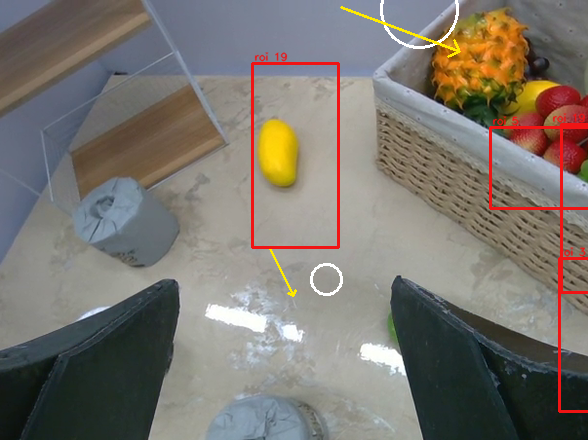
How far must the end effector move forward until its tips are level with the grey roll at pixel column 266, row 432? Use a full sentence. The along-axis distance from the fingertips to the grey roll at pixel column 266, row 432 works out to 0.8 cm.
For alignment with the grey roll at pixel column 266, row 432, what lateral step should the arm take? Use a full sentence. The horizontal offset in the image from the tool tip to the grey roll at pixel column 266, row 432 is 1.7 cm left.
